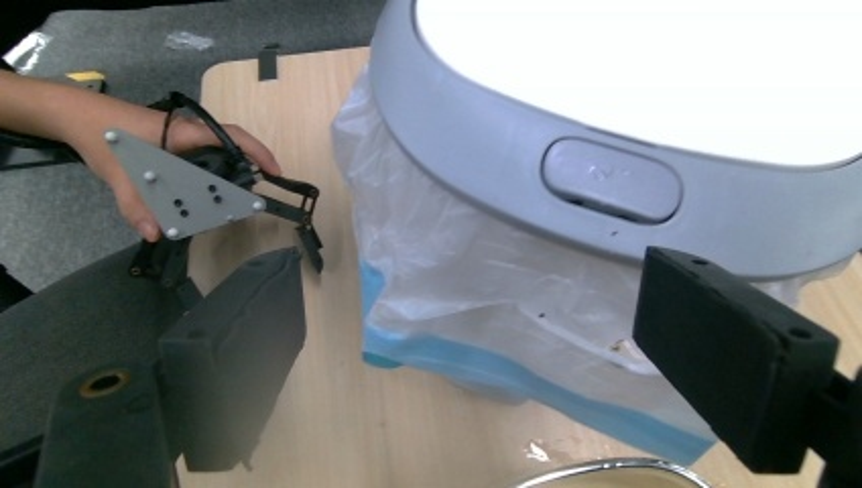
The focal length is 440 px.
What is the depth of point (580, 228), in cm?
12.9
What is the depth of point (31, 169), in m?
1.208
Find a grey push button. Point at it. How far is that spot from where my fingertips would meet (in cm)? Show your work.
Where the fingertips would meet: pixel (465, 269), depth ≈ 11.2 cm
Grey push button: pixel (600, 177), depth ≈ 13.1 cm
Ahead = object depth − fingertip depth = 13.1 − 11.2 = 1.9 cm
Right of the fingertips ≈ 4.2 cm
Down from the fingertips ≈ -2.6 cm
Straight-line distance = √(ahead² + right² + down²) = √(1.9² + 4.2² + (-2.6)²) = 5.3 cm
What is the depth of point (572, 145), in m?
0.135
